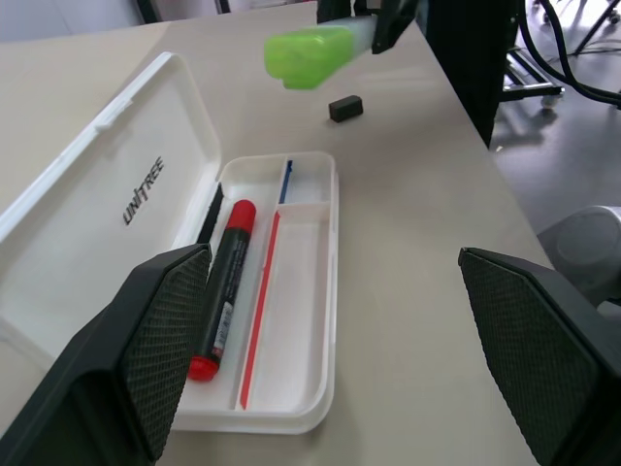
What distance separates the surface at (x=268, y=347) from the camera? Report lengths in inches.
Maybe 7.4 inches.

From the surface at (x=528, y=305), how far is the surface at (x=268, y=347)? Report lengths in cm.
That's roughly 13.8 centimetres.

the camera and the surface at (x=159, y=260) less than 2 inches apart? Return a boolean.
false

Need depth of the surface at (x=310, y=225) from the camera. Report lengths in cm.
The surface at (x=310, y=225) sits about 25.4 centimetres away.

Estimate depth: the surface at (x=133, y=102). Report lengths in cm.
Maybe 17.6 centimetres.

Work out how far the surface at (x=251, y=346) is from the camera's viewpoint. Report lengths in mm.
187 millimetres from the camera.

